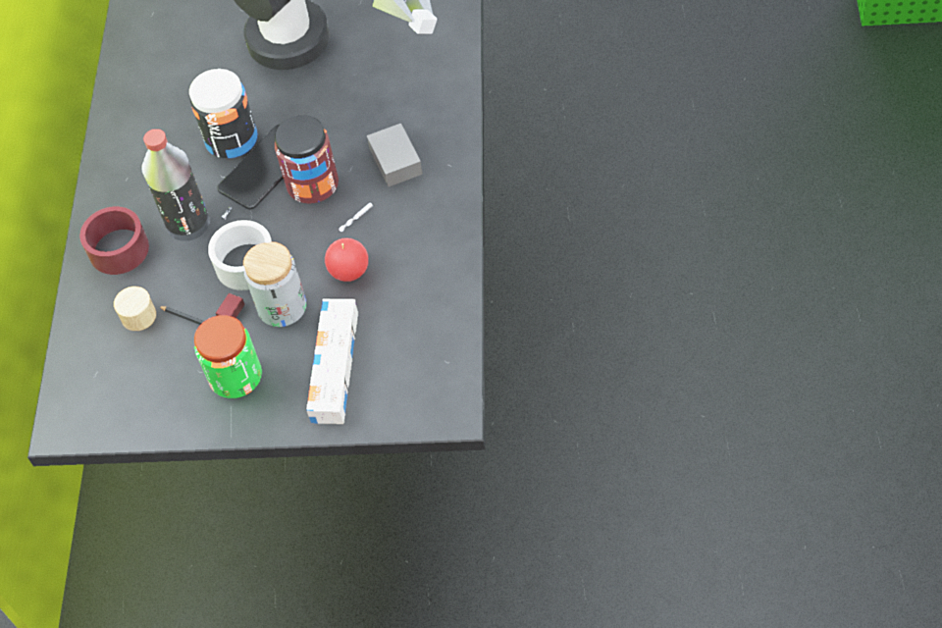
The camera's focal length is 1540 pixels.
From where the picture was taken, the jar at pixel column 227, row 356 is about 208cm away.
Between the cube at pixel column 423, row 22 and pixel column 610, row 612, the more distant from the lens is pixel column 610, row 612.
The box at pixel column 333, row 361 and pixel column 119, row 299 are 34cm apart.
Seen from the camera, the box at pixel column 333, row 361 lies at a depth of 214cm.
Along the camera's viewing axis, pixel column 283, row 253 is 214cm out.
